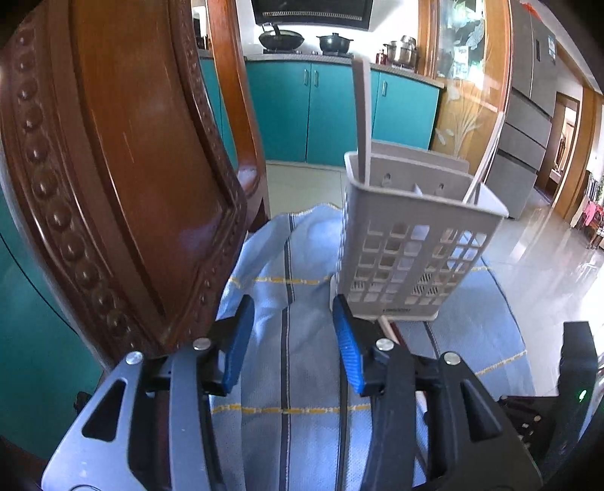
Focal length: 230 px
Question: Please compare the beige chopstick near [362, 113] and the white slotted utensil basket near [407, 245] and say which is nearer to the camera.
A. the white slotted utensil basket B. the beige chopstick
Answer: B. the beige chopstick

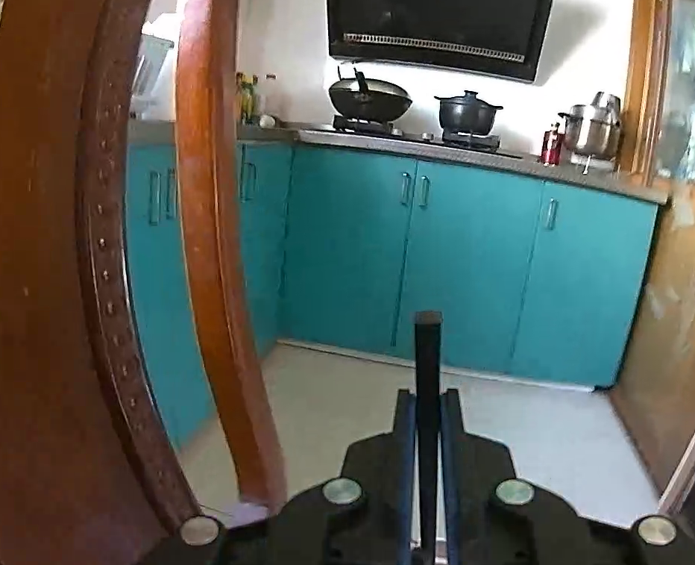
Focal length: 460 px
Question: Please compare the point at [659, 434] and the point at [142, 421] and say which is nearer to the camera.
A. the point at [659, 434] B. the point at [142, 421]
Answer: B. the point at [142, 421]

